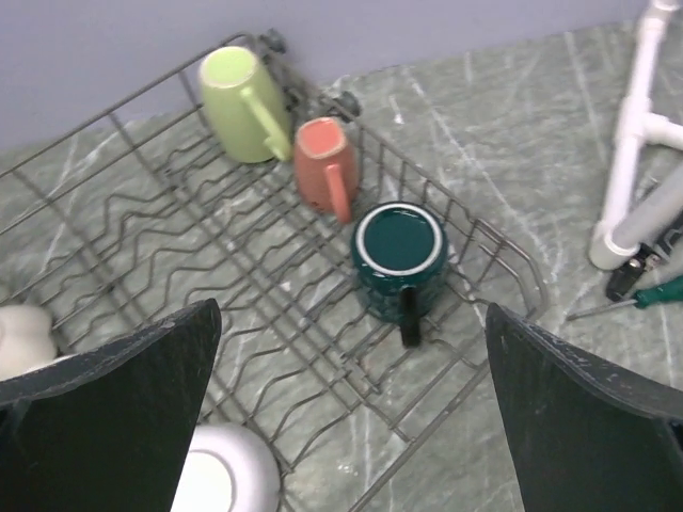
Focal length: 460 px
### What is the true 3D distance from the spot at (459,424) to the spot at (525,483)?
321 mm

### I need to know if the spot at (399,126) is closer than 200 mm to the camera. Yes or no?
no

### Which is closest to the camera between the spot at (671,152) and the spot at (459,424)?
the spot at (459,424)

